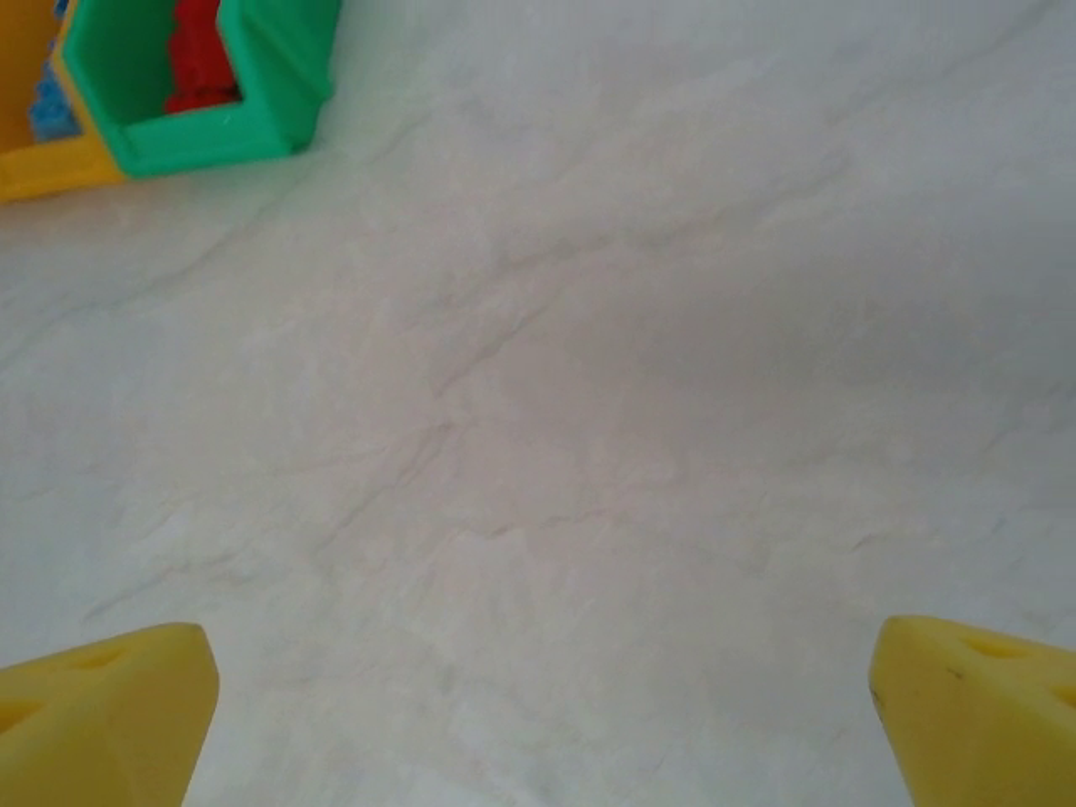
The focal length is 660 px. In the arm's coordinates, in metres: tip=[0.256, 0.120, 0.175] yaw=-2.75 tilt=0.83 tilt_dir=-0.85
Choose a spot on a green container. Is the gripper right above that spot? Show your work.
Green container: at (278, 41)
Spot straight below the gripper: (691, 634)
Gap right in the image ≈ -0.176 m
Gap up in the image ≈ 0.289 m
Image right, in the arm's axes = (cos(yaw), sin(yaw)) = (cos(-2.75), sin(-2.75)) = (-0.924, -0.382)
Image up, in the arm's axes = (-sin(yaw), cos(yaw)) = (0.382, -0.924)
Move = gap right · image right + gap up · image up = -0.176 · (-0.924, -0.382) + 0.289 · (0.382, -0.924) = (0.273, -0.200) m
New position = tip + move = (0.256, 0.120) + (0.273, -0.200) = (0.529, -0.080) m
Length of the move = √(0.273² + (-0.200)²) = 0.338 m
Lined up (within 0.02 m)? 0.338 ≥ 0.02, so no
